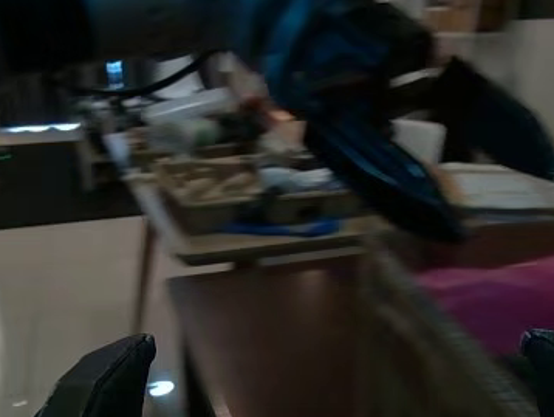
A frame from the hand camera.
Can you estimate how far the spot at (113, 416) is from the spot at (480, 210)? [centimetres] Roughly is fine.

Around 73 cm, point to point.

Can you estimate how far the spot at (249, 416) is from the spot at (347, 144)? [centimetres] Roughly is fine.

Around 31 cm, point to point.

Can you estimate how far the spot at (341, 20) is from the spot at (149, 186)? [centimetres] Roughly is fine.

Around 78 cm, point to point.

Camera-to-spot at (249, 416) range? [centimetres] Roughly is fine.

That's 49 cm.

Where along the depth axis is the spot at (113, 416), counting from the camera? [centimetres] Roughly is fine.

The depth is 9 cm.

